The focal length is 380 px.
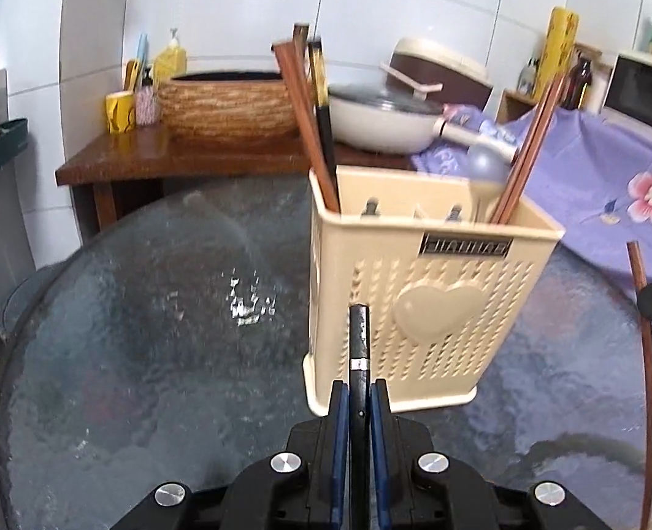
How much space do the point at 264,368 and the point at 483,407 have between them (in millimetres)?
179

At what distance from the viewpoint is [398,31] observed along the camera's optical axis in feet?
3.31

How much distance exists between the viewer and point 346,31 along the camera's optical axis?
99.3cm

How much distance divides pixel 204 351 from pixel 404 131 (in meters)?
0.64

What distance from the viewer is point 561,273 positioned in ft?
1.52

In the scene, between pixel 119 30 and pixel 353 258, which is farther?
pixel 119 30

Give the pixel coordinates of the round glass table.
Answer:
(148,347)

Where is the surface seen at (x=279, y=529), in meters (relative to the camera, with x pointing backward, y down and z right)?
(-0.063, 0.053, -0.011)

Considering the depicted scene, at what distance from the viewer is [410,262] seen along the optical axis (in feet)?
0.60

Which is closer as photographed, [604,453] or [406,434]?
[406,434]

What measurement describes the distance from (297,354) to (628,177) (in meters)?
0.87

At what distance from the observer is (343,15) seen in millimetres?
964

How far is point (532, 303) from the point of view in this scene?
0.40 meters

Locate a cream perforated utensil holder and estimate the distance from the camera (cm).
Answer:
(424,310), 20.3 cm

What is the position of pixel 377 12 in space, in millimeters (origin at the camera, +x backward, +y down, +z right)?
(-967, -784, 137)

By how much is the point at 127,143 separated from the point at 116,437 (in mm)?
771

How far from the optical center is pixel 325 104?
0.20 m

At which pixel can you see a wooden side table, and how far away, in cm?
(191, 157), 69.9 cm

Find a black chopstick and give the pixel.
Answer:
(359, 335)

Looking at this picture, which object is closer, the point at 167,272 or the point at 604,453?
the point at 604,453

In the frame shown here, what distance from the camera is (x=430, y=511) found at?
0.06 m
